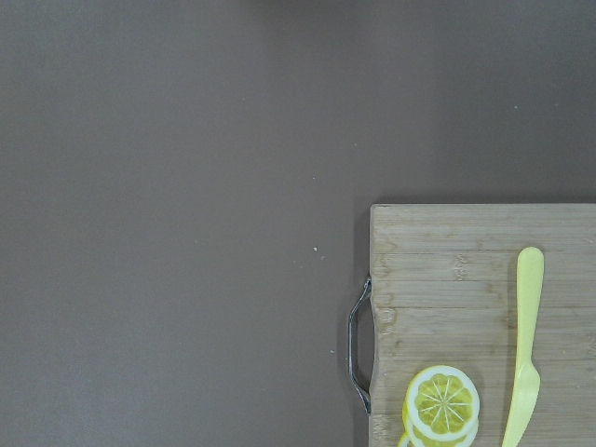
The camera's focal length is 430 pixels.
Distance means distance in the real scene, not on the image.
Query: What is the distance between pixel (187, 19) and pixel (110, 342), measured point to point?
Result: 27.7 centimetres
Query: How far is pixel (38, 388) from me, looking through this camera?
Result: 36.6 centimetres
Query: Could you check if pixel (110, 342) is closer to the camera than 60 centimetres? (Y/N)
Result: Y
Query: I want to know how far pixel (213, 314) is from the camera.
Result: 36.7 centimetres
Query: Estimate the camera's range to pixel (347, 55).
Result: 36.0 centimetres
